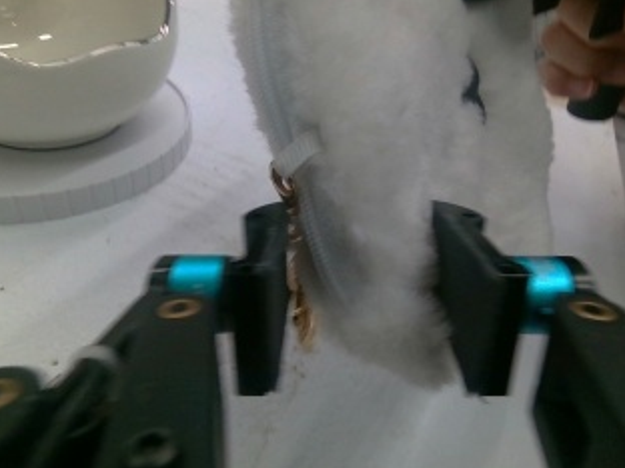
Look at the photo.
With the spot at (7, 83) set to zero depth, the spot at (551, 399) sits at -3.7 inches.
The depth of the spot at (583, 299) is 2.9 inches.
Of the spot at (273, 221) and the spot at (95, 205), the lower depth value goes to the spot at (273, 221).
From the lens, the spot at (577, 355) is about 2.4 inches away.
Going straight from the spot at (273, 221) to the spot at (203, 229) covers 5.1 inches.
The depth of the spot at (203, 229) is 8.6 inches.
